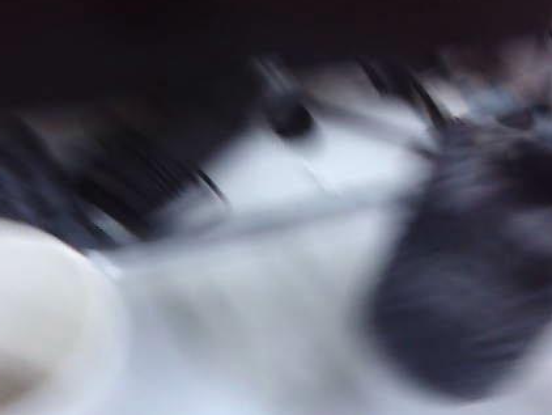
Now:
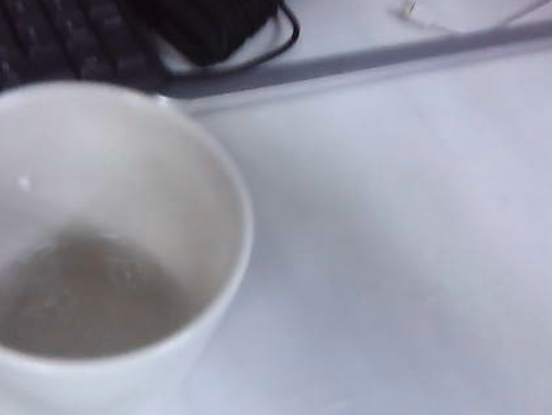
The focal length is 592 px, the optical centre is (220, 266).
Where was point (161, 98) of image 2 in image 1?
[89, 251]
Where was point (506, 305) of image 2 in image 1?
[424, 406]
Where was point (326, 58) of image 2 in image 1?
[243, 210]
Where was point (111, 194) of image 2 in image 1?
[14, 313]
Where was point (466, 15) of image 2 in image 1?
[366, 168]
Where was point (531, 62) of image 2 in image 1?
hidden
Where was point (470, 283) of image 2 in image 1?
[386, 388]
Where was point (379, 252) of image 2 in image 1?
[298, 366]
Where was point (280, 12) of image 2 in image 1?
[203, 179]
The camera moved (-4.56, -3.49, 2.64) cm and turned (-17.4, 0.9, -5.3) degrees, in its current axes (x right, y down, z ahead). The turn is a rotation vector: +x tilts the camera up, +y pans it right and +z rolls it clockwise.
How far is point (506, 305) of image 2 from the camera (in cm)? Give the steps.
Same point in image 1: (424, 406)
Lens distortion: small
With the camera's turn undone = (424, 406) rotated by (17.4, -0.9, 5.3) degrees = (403, 241)
Parallax in x = 403 - 506 = -103 px
Pixels from centre = 403 - 220 = 183 px
Depth = (focal length * move right - pixels from centre * move ahead) / parallax = (592 * (-4.56) - 183 * 2.64) / (-103) = (-2699.52 - 483.12) / (-103) = -3182.64 / (-103) = 30.9 cm
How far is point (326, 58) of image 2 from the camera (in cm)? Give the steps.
Same point in image 1: (243, 210)
Lens distortion: small
With the camera's turn undone = (243, 210) rotated by (17.4, -0.9, 5.3) degrees = (249, 20)
Parallax in x = 249 - 326 = -77 px
Pixels from centre = 249 - 220 = 29 px
Depth = (focal length * move right - pixels from centre * move ahead) / parallax = (592 * (-4.56) - 29 * 2.64) / (-77) = (-2699.52 - 76.56) / (-77) = -2776.08 / (-77) = 36.1 cm
